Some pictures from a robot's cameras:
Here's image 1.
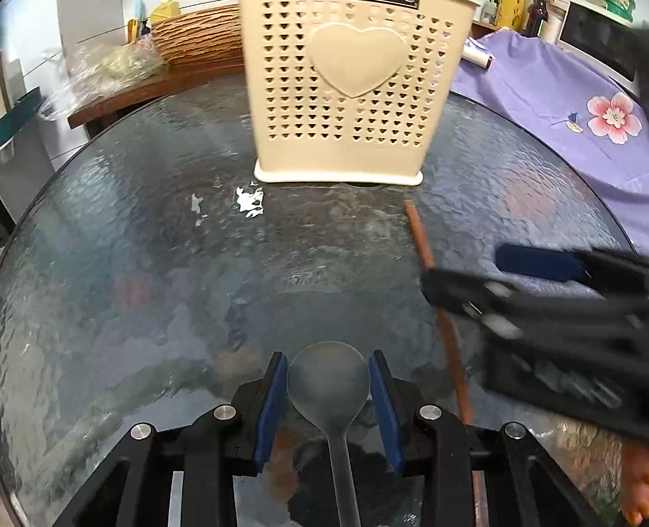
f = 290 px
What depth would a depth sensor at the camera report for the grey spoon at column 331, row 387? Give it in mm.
The grey spoon at column 331, row 387 sits about 118 mm away.
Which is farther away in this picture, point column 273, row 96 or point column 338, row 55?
Point column 273, row 96, by depth.
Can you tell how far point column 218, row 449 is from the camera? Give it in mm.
Estimated at 59 mm.
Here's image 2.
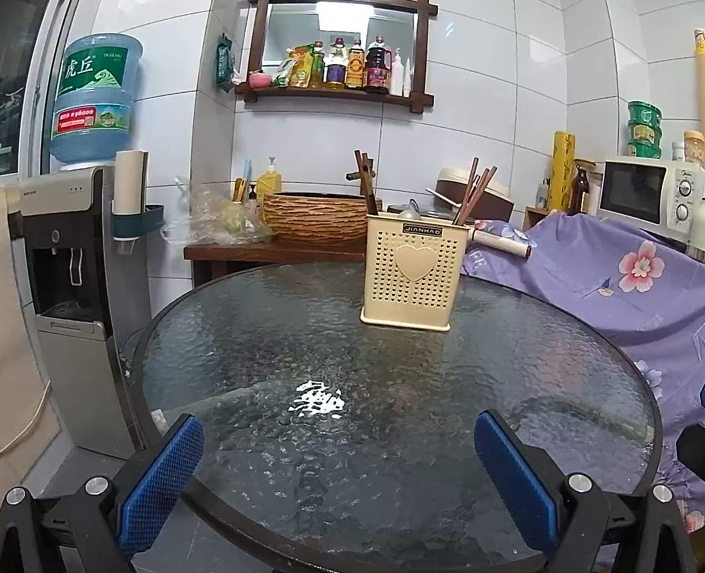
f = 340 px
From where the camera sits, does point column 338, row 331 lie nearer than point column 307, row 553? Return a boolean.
false
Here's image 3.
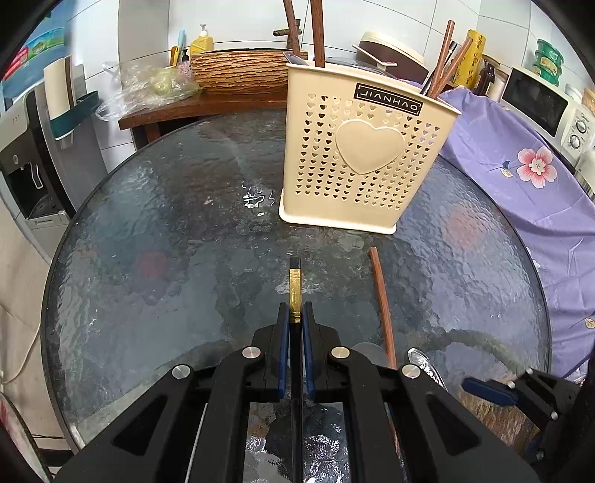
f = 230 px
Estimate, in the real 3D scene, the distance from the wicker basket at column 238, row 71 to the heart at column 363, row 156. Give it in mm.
Approximately 534 mm.
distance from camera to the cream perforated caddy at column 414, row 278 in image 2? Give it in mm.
Around 463 mm.
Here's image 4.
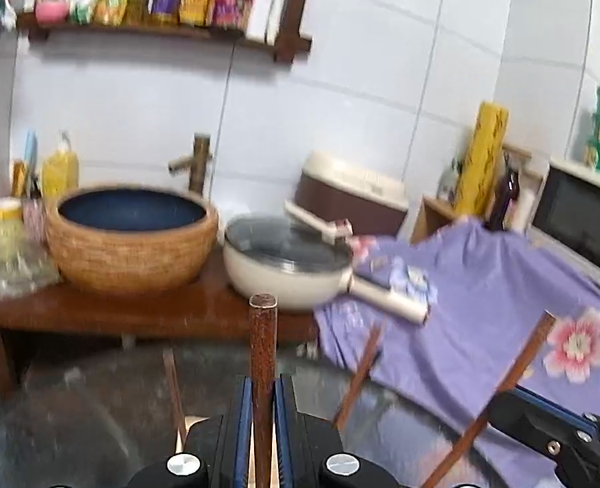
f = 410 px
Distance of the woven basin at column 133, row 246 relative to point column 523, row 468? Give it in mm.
859 mm
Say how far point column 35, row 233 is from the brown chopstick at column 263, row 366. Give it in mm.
I get 869 mm.
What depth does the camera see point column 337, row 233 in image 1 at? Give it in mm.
Its depth is about 182 mm.
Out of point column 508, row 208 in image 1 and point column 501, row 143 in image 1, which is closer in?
It looks like point column 508, row 208 in image 1 is nearer.
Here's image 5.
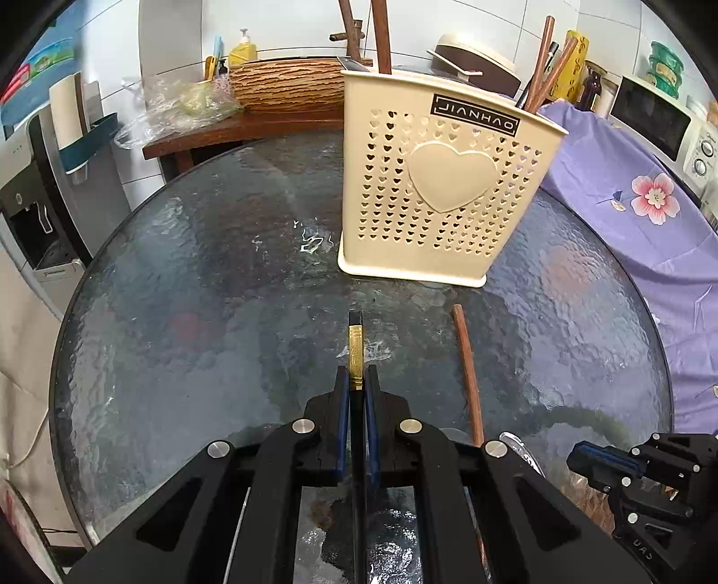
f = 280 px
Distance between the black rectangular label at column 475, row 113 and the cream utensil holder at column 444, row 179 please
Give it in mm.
47 mm
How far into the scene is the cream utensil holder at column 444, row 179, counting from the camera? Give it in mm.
Roughly 151 mm from the viewpoint.
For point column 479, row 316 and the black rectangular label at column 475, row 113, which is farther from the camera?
Point column 479, row 316, by depth.
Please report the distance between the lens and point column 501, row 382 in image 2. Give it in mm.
Close to 361 mm.
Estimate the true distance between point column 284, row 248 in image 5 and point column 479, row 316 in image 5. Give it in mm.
It's about 181 mm.
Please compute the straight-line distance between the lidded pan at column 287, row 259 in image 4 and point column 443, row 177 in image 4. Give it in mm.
The distance is about 782 mm.
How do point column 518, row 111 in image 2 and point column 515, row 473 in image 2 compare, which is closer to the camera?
Point column 515, row 473 in image 2 is closer to the camera.
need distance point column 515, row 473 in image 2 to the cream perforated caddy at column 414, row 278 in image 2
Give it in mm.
About 395 mm apart.
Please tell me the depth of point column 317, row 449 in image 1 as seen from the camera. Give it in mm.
Roughly 105 mm from the viewpoint.
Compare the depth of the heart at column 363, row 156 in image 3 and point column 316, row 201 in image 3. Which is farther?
Point column 316, row 201 in image 3 is farther.
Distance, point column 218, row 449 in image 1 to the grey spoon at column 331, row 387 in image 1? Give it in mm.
The distance is about 67 mm.
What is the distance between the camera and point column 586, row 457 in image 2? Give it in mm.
The depth is 233 mm.
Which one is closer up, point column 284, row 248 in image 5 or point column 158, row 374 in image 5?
point column 158, row 374 in image 5
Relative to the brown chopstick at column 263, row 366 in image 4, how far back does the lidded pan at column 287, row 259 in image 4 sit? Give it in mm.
About 679 mm further away.
